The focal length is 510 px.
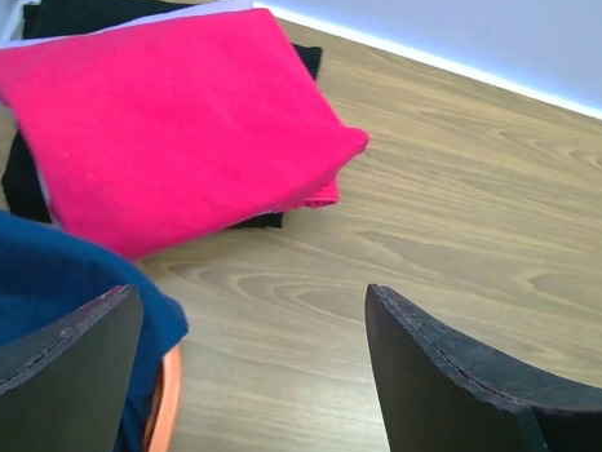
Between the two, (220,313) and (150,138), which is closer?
(150,138)

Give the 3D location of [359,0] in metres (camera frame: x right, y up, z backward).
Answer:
(0.064, 0.248, -0.564)

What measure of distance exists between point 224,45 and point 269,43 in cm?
4.7

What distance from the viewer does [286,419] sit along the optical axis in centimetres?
41.6

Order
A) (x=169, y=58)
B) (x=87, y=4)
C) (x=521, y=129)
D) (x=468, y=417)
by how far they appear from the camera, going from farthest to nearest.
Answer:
(x=521, y=129), (x=87, y=4), (x=169, y=58), (x=468, y=417)

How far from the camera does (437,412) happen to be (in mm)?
90

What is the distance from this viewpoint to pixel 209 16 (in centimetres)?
44.3

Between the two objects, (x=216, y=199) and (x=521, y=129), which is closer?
(x=216, y=199)

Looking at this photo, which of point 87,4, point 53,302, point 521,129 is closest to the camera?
point 53,302

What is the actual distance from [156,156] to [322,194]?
0.14 metres

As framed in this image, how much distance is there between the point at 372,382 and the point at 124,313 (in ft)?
1.15

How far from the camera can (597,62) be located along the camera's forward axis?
588 millimetres

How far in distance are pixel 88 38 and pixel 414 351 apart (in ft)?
1.22

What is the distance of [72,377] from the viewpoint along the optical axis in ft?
0.32

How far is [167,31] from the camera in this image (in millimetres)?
410

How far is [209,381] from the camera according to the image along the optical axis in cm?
41.0

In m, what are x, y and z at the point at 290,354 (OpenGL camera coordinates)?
(-0.010, -0.112, -0.436)

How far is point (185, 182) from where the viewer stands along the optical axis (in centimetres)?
36.3

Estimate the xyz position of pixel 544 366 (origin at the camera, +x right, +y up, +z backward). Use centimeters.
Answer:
(23.7, -13.7, -50.0)

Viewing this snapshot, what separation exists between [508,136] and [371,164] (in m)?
0.18

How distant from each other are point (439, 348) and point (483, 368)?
0.038ft

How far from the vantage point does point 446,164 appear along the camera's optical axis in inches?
22.01

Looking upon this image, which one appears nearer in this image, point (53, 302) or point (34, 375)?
point (34, 375)
